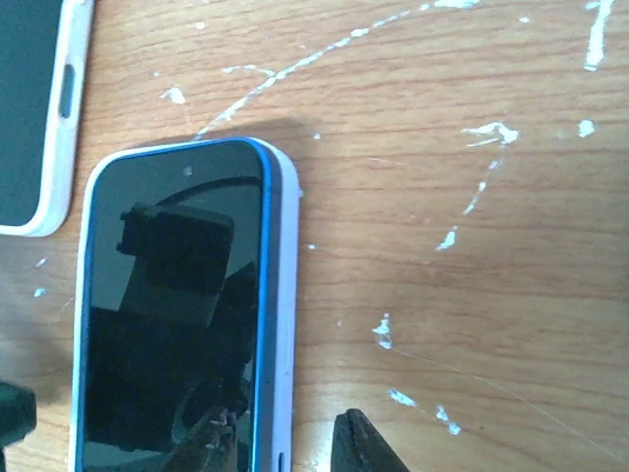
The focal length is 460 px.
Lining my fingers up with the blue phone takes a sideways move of 2.9 centimetres left.
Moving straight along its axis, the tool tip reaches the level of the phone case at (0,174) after 9.9 centimetres.
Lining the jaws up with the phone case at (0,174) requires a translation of 10.9 centimetres left and 2.5 centimetres up.
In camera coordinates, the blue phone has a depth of 13.2 centimetres.
